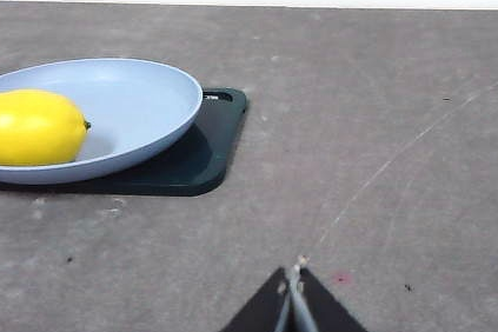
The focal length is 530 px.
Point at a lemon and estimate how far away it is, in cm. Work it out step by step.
Pixel: (22, 127)
Endpoints: (22, 90), (22, 166)
Size in pixels = 166 - 90 = 76 px
Real size: about 5.1 cm
Distance = focal length * real size / size in pixels = 530 * 5.1 / 76 = 35.6 cm
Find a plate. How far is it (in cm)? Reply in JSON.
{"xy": [147, 100], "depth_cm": 45.9}
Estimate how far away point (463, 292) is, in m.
0.29
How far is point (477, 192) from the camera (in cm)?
36.5
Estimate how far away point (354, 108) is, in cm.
47.3
